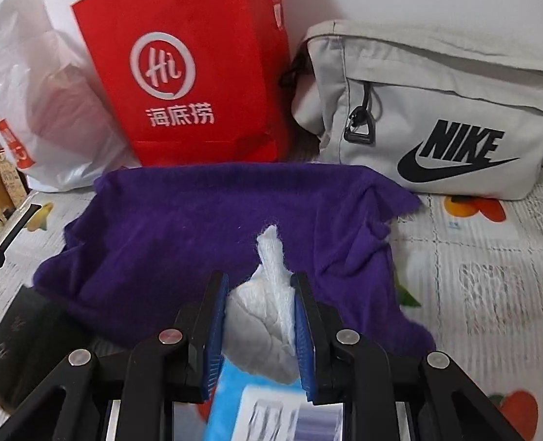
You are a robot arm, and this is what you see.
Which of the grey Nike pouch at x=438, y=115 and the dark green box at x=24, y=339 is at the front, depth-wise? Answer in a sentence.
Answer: Of the dark green box at x=24, y=339 and the grey Nike pouch at x=438, y=115, the one nearer the lens is the dark green box.
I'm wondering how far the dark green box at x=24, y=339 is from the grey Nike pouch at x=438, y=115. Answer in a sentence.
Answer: The grey Nike pouch at x=438, y=115 and the dark green box at x=24, y=339 sit about 43.4 cm from each other.
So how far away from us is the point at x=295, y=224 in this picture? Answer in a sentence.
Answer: Relative to the camera, the point at x=295, y=224 sits at a depth of 30.9 cm.
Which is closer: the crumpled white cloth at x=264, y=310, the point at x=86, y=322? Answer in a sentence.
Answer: Of the crumpled white cloth at x=264, y=310 and the point at x=86, y=322, the camera is closer to the crumpled white cloth at x=264, y=310.
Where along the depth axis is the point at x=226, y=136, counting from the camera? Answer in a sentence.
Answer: Along the camera's viewing axis, the point at x=226, y=136 is 34.1 cm out.
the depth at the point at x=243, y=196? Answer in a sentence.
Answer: The distance between the lens and the point at x=243, y=196 is 34.5 cm.
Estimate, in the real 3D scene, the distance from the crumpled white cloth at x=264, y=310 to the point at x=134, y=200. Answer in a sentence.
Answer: The actual distance between the crumpled white cloth at x=264, y=310 and the point at x=134, y=200 is close to 31.0 cm.
